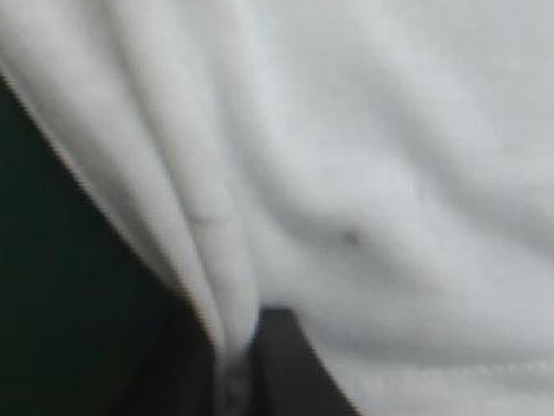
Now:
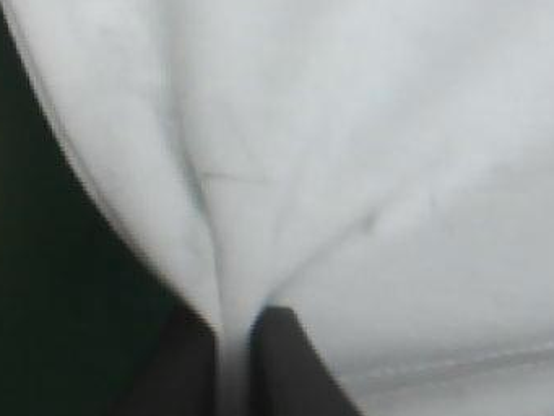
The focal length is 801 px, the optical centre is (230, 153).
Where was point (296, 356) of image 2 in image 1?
on the gripper
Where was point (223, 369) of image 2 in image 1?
on the gripper
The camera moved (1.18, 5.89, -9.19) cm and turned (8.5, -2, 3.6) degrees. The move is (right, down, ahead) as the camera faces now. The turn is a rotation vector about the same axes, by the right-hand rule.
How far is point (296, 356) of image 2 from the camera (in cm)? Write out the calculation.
Same point in image 1: it moves with the camera, so can't triangulate
Estimated depth: about 9.9 cm
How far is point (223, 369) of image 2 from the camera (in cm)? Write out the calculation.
Same point in image 1: it moves with the camera, so can't triangulate
Estimated depth: about 11.2 cm
